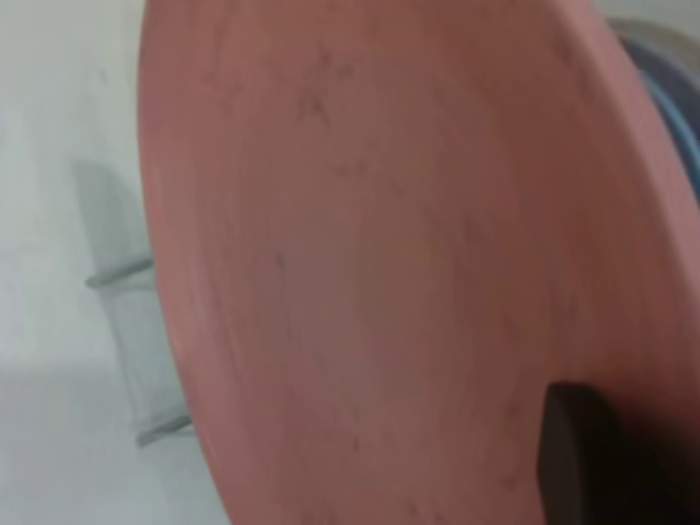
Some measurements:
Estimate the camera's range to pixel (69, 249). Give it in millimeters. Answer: 344 millimetres.
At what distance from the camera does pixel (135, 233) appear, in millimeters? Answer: 363 millimetres.
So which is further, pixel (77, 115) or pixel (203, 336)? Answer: Pixel (77, 115).
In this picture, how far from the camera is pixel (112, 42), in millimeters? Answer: 371 millimetres.
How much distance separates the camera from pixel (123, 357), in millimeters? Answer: 350 millimetres.
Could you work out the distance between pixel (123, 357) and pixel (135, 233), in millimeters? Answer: 67 millimetres.
